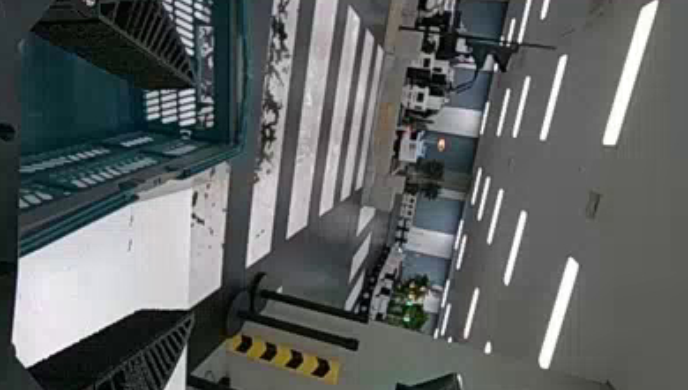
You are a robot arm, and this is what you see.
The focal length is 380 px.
From the camera, how far is point [648, 62]?
About 3.26 m
From the camera, how far is point [463, 323]?
About 9.04 m
From the camera, how far is point [558, 103]?
About 5.57 m
From the camera, how far is point [50, 228]?
About 0.24 m
From the camera, how far is point [611, 29]?
About 4.23 m
